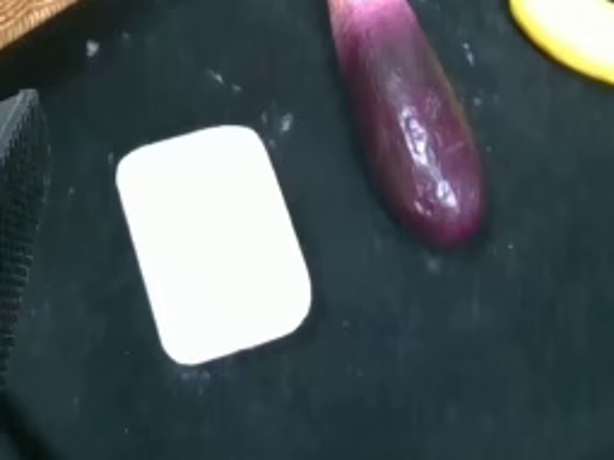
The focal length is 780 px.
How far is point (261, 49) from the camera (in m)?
0.36
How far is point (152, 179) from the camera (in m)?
0.30
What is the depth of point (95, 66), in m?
0.34
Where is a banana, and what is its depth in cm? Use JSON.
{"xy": [605, 37], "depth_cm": 36.4}
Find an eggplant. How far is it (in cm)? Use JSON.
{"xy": [412, 124], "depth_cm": 31.6}
